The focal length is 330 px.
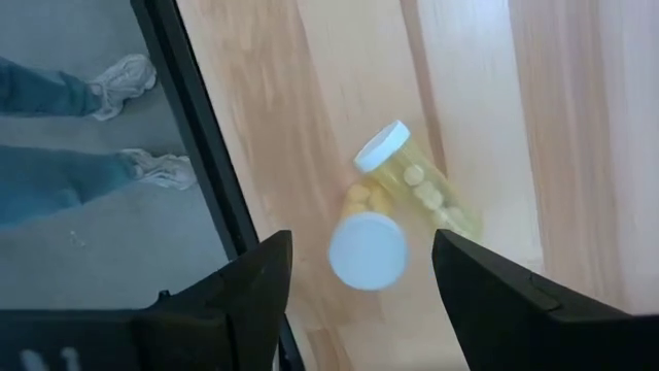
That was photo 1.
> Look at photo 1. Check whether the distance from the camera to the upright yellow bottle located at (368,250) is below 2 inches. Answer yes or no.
No
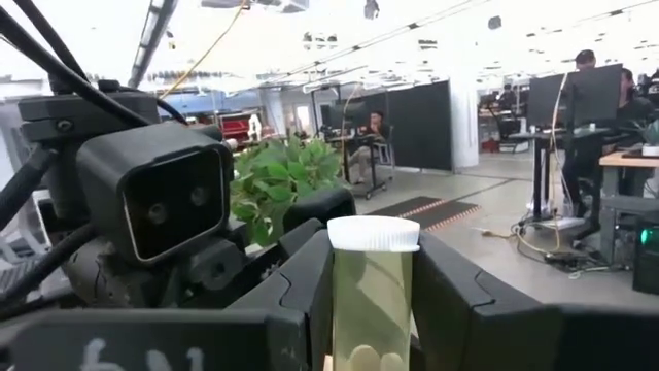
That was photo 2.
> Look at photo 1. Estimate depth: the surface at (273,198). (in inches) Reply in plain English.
Its depth is about 6.9 inches.
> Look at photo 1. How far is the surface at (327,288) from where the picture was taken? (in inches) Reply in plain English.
The camera is 7.3 inches from the surface at (327,288).
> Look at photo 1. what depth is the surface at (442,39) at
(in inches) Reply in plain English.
5.8 inches.
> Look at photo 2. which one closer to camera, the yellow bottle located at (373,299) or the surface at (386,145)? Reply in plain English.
The yellow bottle located at (373,299) is nearer the lens.
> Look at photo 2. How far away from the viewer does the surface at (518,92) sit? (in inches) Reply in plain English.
186.8 inches or so.
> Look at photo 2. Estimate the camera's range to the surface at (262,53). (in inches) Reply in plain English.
197.7 inches or so.
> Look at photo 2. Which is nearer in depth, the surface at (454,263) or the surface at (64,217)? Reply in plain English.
The surface at (454,263) is nearer.
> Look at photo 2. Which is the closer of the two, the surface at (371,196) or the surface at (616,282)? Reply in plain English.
the surface at (616,282)
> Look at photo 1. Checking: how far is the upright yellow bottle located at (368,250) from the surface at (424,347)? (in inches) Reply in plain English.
roughly 4.6 inches
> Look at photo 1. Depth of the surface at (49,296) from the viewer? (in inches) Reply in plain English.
Somewhere near 47.2 inches.
